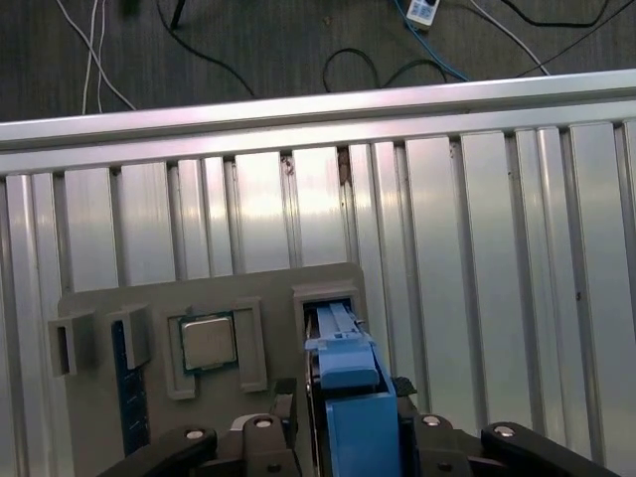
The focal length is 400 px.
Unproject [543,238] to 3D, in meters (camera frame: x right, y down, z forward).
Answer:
(0.162, -0.003, 0.280)

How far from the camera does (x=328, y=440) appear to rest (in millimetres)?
116

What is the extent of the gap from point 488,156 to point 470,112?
34mm

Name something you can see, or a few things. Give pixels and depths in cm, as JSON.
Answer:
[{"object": "disk", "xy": [343, 348], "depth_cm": 12.8}]

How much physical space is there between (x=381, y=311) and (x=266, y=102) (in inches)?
6.53

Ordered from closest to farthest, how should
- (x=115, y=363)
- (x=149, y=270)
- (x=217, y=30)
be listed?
1. (x=115, y=363)
2. (x=149, y=270)
3. (x=217, y=30)

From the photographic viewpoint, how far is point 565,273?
0.280 metres

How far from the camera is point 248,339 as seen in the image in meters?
0.257

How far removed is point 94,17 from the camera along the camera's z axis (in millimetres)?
1121

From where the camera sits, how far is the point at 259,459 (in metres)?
0.092

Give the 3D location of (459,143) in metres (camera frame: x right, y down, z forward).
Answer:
(0.103, -0.071, 0.282)

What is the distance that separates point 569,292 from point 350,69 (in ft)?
3.311

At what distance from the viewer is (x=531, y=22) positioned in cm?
115.3

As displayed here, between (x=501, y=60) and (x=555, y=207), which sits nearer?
(x=555, y=207)

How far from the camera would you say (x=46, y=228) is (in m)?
0.273

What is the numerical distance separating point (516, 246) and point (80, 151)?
12.36 inches

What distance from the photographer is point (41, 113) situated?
1.117m

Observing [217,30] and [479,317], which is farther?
[217,30]
